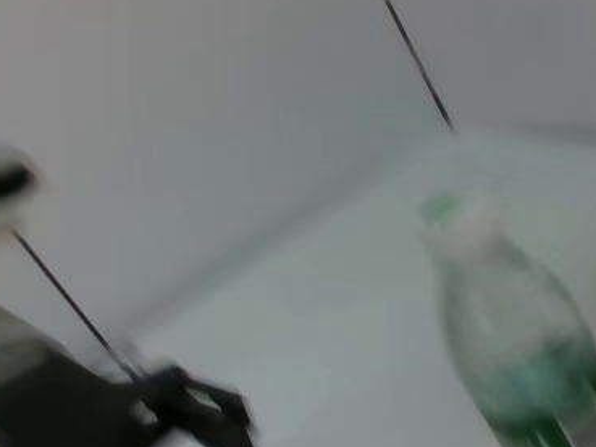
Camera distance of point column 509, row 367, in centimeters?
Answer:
around 39.8 centimeters
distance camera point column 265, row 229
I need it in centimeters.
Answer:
around 96.1 centimeters
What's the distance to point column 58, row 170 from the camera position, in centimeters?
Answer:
around 88.0 centimeters
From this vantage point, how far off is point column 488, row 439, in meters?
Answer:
around 0.528 meters
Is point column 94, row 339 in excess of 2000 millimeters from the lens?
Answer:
no
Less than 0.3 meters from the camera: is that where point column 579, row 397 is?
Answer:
no
